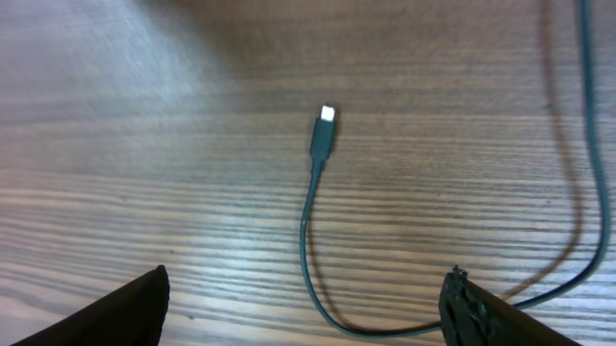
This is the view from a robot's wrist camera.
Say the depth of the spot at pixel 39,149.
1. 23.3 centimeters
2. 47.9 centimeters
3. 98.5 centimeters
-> 1.
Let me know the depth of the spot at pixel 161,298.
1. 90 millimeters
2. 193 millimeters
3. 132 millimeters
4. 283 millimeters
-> 1.
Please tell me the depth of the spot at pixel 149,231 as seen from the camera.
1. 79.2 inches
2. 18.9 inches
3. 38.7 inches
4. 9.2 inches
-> 4.
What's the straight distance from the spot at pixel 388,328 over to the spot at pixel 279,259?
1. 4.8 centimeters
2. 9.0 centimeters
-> 2.
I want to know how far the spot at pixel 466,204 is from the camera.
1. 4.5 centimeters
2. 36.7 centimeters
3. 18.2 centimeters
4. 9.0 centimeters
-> 3.
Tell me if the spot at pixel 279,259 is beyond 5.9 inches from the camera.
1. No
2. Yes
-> 2.
